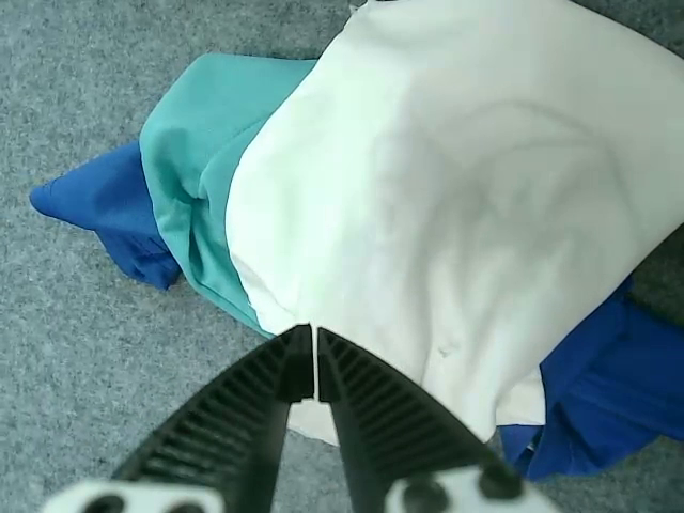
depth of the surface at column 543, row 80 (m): 0.187
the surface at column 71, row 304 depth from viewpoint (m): 0.307
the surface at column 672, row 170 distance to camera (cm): 19.4
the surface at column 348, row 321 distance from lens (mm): 195
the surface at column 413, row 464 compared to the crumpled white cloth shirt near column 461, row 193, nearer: surface at column 413, row 464
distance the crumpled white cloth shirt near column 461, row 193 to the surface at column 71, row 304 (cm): 25.4
